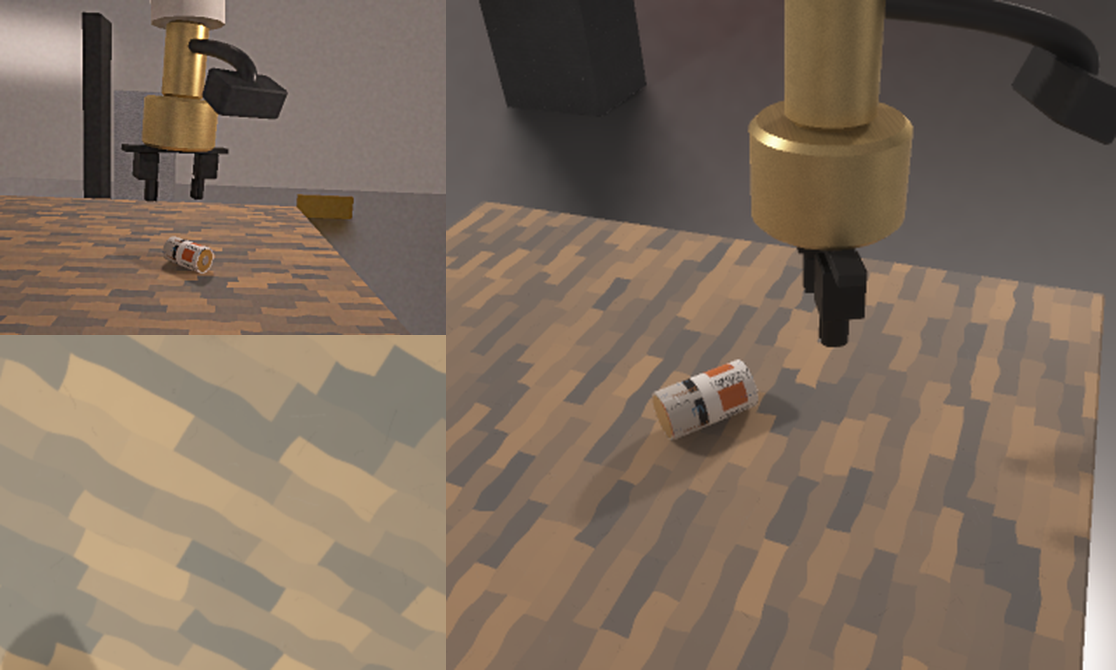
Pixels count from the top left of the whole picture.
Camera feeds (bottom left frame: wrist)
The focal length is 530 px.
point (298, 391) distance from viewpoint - 20.8 centimeters
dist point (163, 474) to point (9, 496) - 6.3 centimeters
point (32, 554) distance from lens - 21.3 centimeters
